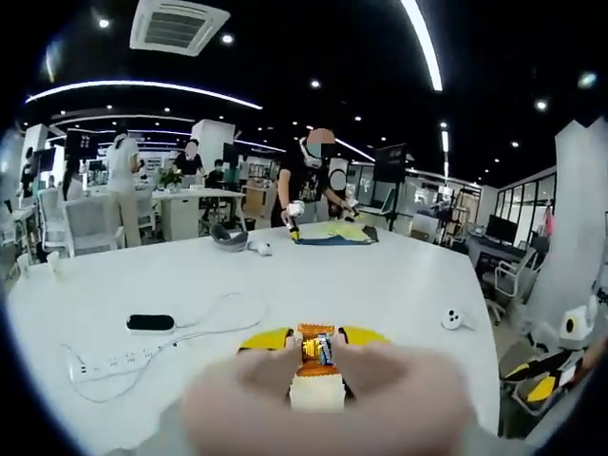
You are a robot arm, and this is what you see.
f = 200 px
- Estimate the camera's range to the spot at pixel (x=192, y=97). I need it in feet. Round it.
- 10 feet
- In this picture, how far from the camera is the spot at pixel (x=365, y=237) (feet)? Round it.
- 4 feet
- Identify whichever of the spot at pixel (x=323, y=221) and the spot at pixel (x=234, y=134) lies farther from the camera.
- the spot at pixel (x=234, y=134)
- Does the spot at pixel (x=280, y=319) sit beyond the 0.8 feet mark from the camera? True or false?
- true
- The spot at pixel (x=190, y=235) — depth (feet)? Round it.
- 8 feet
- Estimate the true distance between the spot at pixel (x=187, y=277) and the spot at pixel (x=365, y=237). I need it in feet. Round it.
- 3 feet
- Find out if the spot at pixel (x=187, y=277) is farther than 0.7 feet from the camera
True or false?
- true
